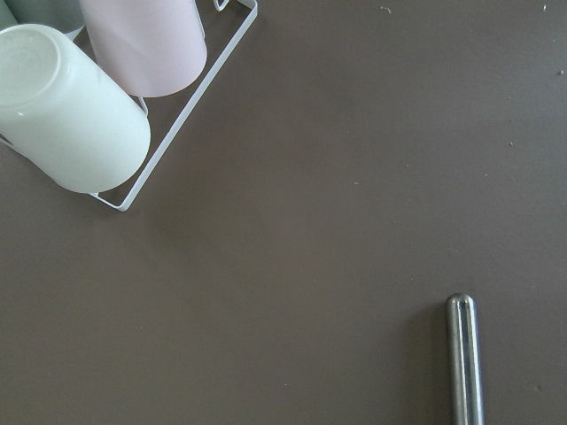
The point at (156, 287) lies at roughly three hundred forty-seven millimetres from the camera.
The cup rack at (166, 142) lies at roughly three hundred sixty-four millimetres from the camera.
The point at (553, 28) lies at roughly four hundred sixteen millimetres from the camera.
The point at (269, 217) lies at roughly three hundred sixty-four millimetres from the camera.
The point at (518, 115) lies at roughly three hundred ninety-seven millimetres from the camera.
The point at (469, 94) lies at roughly three hundred ninety-seven millimetres from the camera.
